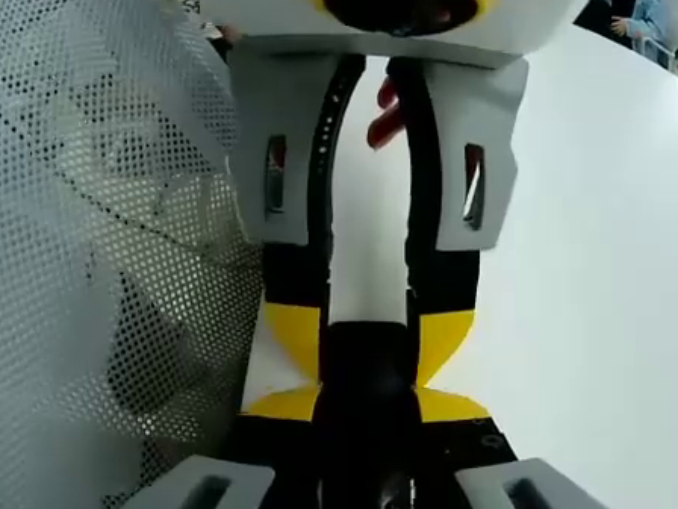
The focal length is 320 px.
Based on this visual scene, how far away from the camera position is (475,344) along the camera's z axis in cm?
14.5

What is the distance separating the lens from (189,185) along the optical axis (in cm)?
16.0

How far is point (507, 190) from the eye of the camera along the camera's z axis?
0.092 meters

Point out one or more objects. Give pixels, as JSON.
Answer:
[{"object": "white mesh chair", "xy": [52, 274]}]

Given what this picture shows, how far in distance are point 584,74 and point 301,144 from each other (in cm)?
43.3

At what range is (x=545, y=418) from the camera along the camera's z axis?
0.121m

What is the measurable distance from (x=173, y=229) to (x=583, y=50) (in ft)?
1.958

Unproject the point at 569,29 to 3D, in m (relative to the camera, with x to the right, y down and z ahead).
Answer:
(0.429, -0.431, 0.371)

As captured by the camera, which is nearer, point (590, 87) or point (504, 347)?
point (504, 347)

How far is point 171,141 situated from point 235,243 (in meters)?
0.070

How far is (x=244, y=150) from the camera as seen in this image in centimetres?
9.1

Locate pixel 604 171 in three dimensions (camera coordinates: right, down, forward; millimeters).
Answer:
(224, -69, 194)

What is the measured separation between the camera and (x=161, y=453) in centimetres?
12.1

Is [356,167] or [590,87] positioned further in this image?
[590,87]

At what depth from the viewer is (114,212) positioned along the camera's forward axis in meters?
0.121

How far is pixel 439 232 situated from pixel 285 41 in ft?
0.242

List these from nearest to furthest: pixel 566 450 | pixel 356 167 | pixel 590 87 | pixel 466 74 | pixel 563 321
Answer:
1. pixel 466 74
2. pixel 566 450
3. pixel 563 321
4. pixel 356 167
5. pixel 590 87

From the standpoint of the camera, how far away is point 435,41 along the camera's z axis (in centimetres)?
6.0
